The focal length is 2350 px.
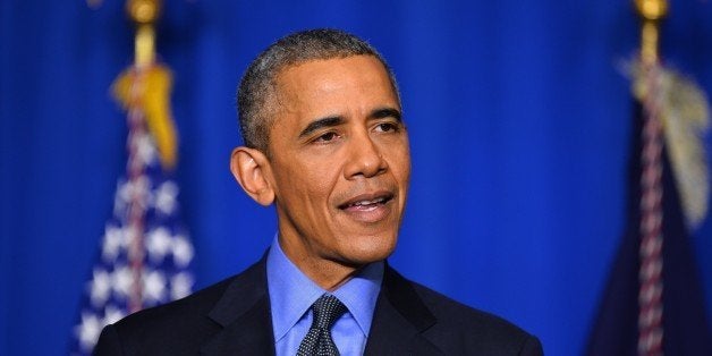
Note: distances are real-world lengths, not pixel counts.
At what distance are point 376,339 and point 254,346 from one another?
205 mm

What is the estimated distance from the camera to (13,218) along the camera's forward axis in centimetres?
754

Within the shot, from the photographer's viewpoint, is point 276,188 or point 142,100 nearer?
point 276,188

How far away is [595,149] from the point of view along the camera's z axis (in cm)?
749

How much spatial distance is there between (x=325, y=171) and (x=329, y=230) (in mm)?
101

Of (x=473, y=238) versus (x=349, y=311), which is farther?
(x=473, y=238)

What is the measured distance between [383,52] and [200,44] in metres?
0.60

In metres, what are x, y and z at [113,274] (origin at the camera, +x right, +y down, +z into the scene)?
(-0.76, 0.30, 7.35)

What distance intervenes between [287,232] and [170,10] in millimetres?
3632

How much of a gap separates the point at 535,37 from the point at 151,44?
1249 mm

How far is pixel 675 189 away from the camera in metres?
7.27

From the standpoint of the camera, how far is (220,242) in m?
7.45

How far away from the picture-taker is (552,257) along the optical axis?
7477mm

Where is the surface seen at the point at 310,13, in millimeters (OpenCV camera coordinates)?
(-148, -533, 7598)

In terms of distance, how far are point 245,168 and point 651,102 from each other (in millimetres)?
3269

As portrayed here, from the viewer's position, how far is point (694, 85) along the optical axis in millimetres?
7414

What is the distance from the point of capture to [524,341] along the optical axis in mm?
3912

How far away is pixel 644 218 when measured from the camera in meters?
7.20

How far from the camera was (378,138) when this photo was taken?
384cm

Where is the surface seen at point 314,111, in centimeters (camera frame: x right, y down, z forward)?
(-7, -11, 387)

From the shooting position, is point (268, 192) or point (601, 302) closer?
point (268, 192)
